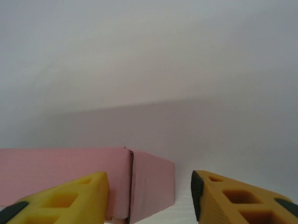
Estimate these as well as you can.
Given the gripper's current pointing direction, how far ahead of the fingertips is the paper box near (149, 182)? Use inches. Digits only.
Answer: 0.8
